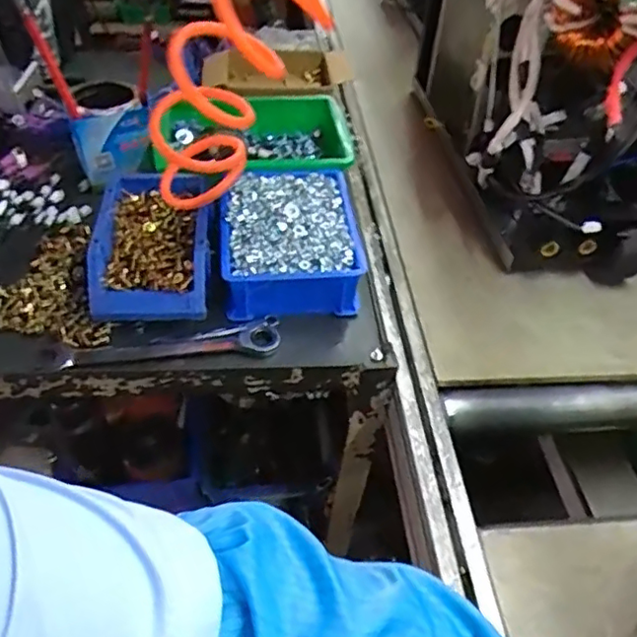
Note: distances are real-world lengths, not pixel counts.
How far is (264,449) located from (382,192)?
0.442 metres

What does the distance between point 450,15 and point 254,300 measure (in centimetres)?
66.4

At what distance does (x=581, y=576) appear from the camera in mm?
480

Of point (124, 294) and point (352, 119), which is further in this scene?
point (352, 119)

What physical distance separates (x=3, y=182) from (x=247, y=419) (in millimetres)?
491

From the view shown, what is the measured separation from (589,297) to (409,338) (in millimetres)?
237

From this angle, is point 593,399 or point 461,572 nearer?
point 461,572

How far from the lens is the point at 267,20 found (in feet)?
3.667

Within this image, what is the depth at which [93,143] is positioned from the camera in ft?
2.374

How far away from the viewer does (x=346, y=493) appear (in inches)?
30.28

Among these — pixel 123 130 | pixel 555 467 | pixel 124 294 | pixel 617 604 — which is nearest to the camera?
pixel 617 604

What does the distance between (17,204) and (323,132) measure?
414 mm

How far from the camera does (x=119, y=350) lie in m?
0.602

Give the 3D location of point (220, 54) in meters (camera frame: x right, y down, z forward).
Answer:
(-0.163, -0.438, 1.003)

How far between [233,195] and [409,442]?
0.332 meters

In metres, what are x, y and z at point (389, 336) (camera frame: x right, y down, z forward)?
(0.076, 0.019, 0.644)

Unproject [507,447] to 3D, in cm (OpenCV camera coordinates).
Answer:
(27.1, 18.5, 86.7)

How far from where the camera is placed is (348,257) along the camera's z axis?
63.5 cm

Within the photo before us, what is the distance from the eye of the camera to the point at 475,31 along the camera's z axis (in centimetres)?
101.7

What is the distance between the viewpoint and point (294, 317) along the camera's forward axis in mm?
656

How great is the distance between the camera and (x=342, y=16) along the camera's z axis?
4.377 feet

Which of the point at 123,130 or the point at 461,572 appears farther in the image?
the point at 123,130

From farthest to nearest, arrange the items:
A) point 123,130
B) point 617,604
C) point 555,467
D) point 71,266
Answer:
point 555,467 > point 123,130 > point 71,266 > point 617,604
